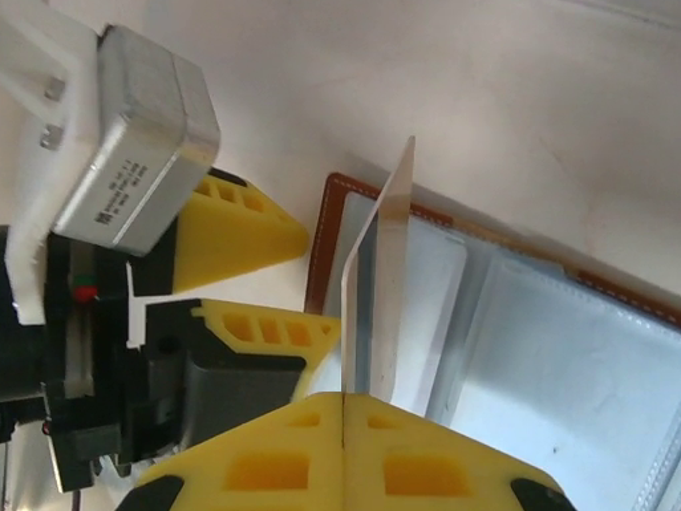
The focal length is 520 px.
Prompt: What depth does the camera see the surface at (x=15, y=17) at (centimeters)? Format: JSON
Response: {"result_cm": 11.6}

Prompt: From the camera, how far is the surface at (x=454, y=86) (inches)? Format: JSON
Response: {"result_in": 6.8}

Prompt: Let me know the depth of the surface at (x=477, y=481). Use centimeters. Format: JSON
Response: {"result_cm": 6.5}

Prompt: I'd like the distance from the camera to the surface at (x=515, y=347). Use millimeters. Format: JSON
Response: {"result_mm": 160}

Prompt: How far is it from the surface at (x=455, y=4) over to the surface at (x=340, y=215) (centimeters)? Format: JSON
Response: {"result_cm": 8.9}

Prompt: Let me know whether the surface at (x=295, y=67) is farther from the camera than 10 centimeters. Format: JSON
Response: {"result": true}

